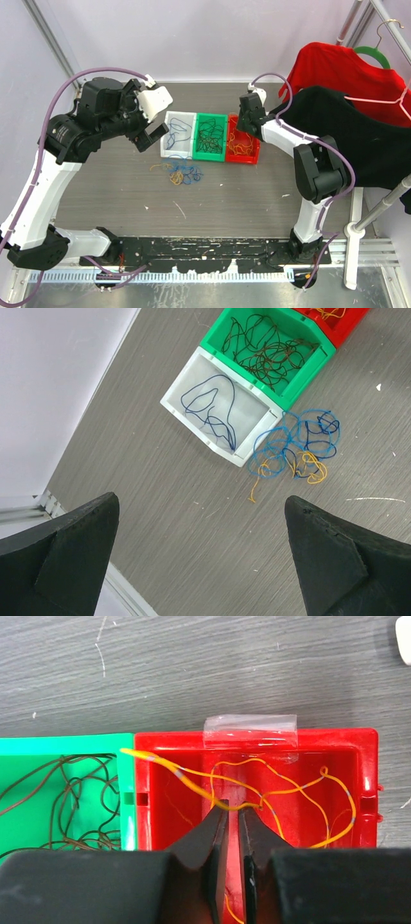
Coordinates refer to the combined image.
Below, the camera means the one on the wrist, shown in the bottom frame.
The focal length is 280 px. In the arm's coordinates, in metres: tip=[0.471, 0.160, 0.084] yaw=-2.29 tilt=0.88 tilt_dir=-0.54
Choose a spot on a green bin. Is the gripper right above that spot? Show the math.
Green bin: pixel (45, 747)
Where the gripper would land: (251, 795)
Offset right in the picture ~ -0.105 m
Offset up in the picture ~ 0.033 m
Picture right, in the arm's axes = (cos(yaw), sin(yaw)) = (cos(-2.29), sin(-2.29)) = (-0.659, -0.752)
Picture up, in the arm's axes = (-sin(yaw), cos(yaw)) = (0.752, -0.659)
Move = offset right * picture right + offset up * picture up = -0.105 * (-0.659, -0.752) + 0.033 * (0.752, -0.659) = (0.094, 0.057) m
Goal = tip + move = (0.471, 0.160) + (0.094, 0.057) = (0.565, 0.217) m
Length of the move = sqrt(0.094**2 + 0.057**2) = 0.110 m
Lined up (within 0.02 m)? 0.110 >= 0.02, so no
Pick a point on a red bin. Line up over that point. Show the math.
Red bin: pixel (367, 770)
Where the gripper would land: (251, 795)
Offset right in the picture ~ 0.065 m
Offset up in the picture ~ 0.020 m
Picture right, in the arm's axes = (cos(yaw), sin(yaw)) = (cos(-2.29), sin(-2.29)) = (-0.659, -0.752)
Picture up, in the arm's axes = (-sin(yaw), cos(yaw)) = (0.752, -0.659)
Move = offset right * picture right + offset up * picture up = 0.065 * (-0.659, -0.752) + 0.020 * (0.752, -0.659) = (-0.028, -0.062) m
Goal = tip + move = (0.471, 0.160) + (-0.028, -0.062) = (0.443, 0.098) m
Length of the move = sqrt((-0.028)**2 + (-0.062)**2) = 0.068 m
Lined up before the move (within 0.02 m)? 0.068 >= 0.02, so no
